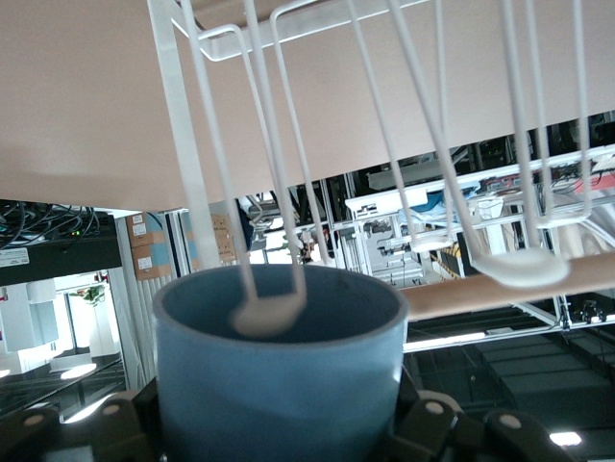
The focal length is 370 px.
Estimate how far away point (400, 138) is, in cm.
60.9
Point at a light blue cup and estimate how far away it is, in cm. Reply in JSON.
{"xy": [308, 394], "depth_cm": 8.3}
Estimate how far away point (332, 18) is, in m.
0.222
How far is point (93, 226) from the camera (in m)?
0.804
